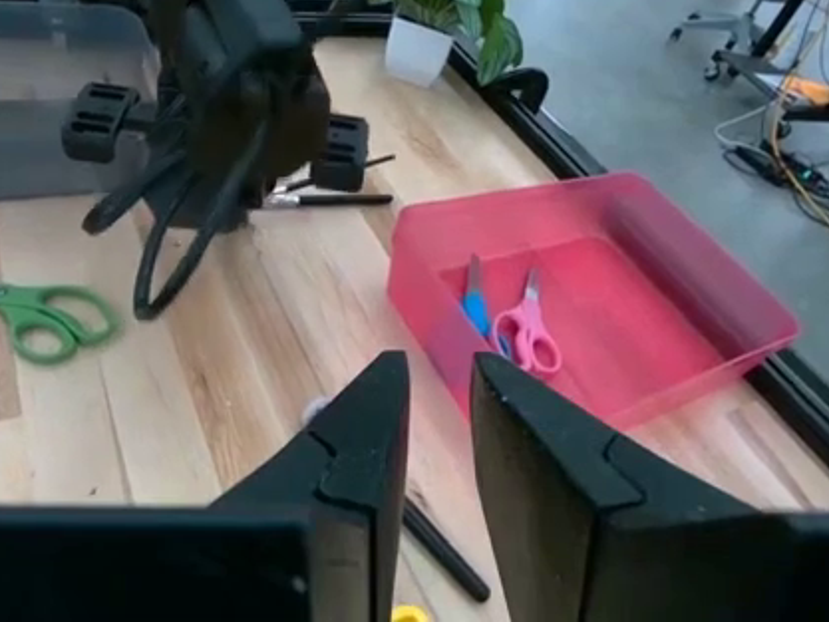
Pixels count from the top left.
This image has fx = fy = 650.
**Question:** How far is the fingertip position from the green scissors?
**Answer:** 36.2 centimetres.

